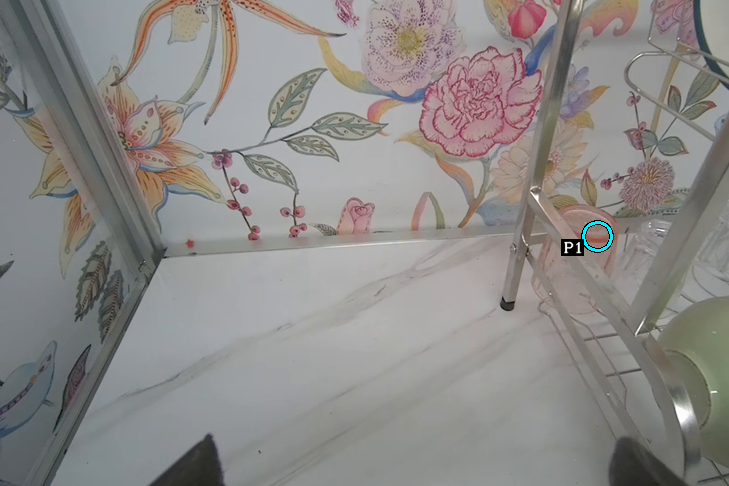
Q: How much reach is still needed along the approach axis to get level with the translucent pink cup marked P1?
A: 10.2 in
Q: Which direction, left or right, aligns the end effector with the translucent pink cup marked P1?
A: right
